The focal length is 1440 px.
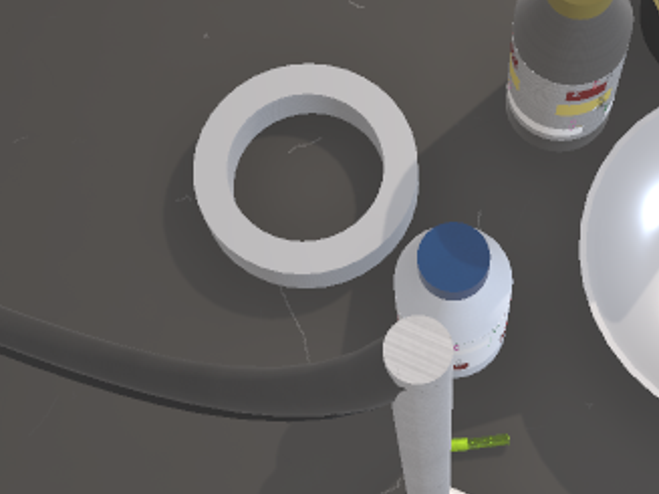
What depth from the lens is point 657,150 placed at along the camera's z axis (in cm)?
67.7

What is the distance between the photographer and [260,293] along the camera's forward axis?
704 millimetres

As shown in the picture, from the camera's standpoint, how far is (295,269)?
26.83 inches

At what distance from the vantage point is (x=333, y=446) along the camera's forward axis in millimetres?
679

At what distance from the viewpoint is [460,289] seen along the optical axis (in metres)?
0.582

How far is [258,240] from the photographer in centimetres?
68.7

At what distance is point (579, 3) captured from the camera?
0.590 metres
